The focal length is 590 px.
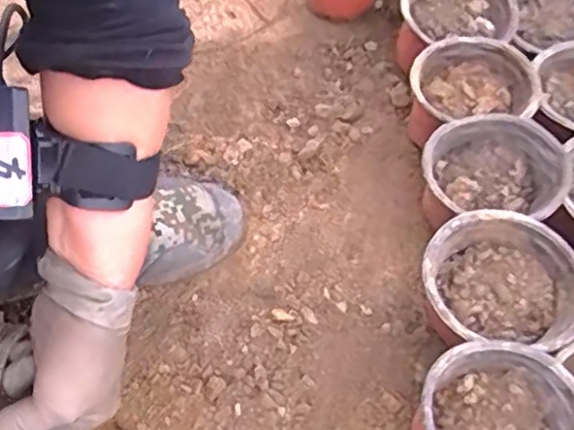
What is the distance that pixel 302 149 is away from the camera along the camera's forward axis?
54.6 centimetres

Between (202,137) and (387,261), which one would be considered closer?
(387,261)

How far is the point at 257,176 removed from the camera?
0.527 m

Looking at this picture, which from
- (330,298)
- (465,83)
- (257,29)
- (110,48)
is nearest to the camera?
(110,48)

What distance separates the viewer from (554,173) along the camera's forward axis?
1.593 ft

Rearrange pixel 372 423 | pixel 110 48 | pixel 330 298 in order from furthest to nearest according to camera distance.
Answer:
1. pixel 330 298
2. pixel 372 423
3. pixel 110 48

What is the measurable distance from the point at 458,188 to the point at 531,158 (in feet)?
0.198

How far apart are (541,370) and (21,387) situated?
31.4 centimetres

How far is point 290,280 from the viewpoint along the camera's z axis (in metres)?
0.474

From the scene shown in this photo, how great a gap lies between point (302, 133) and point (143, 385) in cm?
27.4

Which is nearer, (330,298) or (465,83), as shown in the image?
(330,298)

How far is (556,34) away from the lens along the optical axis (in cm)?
61.1

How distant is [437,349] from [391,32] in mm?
335

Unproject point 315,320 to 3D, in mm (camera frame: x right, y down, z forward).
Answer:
(19, 79, 453)

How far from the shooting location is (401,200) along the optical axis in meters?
0.533

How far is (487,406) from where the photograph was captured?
0.393 metres

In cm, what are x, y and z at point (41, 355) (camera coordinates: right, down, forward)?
(-13.1, 7.6, 29.7)

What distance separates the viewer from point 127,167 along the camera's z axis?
0.292 m

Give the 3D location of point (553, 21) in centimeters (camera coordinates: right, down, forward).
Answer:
(24.1, -17.9, 61.4)

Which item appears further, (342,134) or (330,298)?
(342,134)

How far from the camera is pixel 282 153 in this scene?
1.779ft

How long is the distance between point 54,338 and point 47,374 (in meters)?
0.019

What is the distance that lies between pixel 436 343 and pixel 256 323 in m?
0.133
